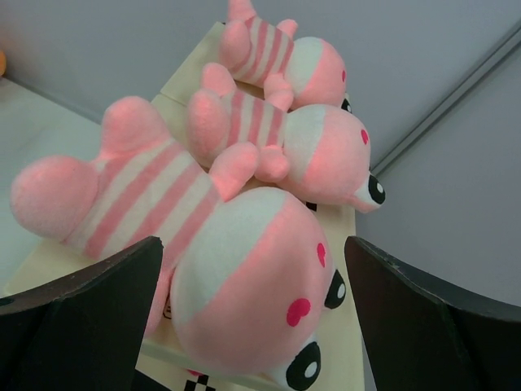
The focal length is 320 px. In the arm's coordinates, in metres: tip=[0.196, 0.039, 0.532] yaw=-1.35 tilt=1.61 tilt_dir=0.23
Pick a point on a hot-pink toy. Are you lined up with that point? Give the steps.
Hot-pink toy: pixel (250, 277)
Spot straight below the gripper: (235, 261)
Offset right in the picture ≈ 0.009 m
Offset up in the picture ≈ -0.006 m
Picture right, in the arm's axes = (cos(yaw), sin(yaw)) = (cos(-1.35), sin(-1.35)) = (0.219, -0.976)
Picture up, in the arm's axes = (-sin(yaw), cos(yaw)) = (0.976, 0.219)
Move = offset right * picture right + offset up * picture up = 0.009 * (0.219, -0.976) + (-0.006) * (0.976, 0.219) = (-0.004, -0.010) m
Target = tip + move = (0.196, 0.039) + (-0.004, -0.010) = (0.192, 0.029) m
Length of the move = sqrt((-0.004)^2 + (-0.010)^2) = 0.011 m
Lined up (within 0.02 m)? 0.011 < 0.02, so yes
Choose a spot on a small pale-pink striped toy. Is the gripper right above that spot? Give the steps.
Small pale-pink striped toy: pixel (303, 68)
Spot straight below the gripper: (235, 261)
Offset right in the picture ≈ 0.073 m
Offset up in the picture ≈ 0.278 m
Picture right, in the arm's axes = (cos(yaw), sin(yaw)) = (cos(-1.35), sin(-1.35)) = (0.219, -0.976)
Picture up, in the arm's axes = (-sin(yaw), cos(yaw)) = (0.976, 0.219)
Move = offset right * picture right + offset up * picture up = 0.073 * (0.219, -0.976) + 0.278 * (0.976, 0.219) = (0.287, -0.010) m
Target = tip + move = (0.196, 0.039) + (0.287, -0.010) = (0.483, 0.029) m
Length of the move = sqrt(0.287^2 + (-0.010)^2) = 0.287 m
Lined up (within 0.02 m)? 0.287 >= 0.02, so no
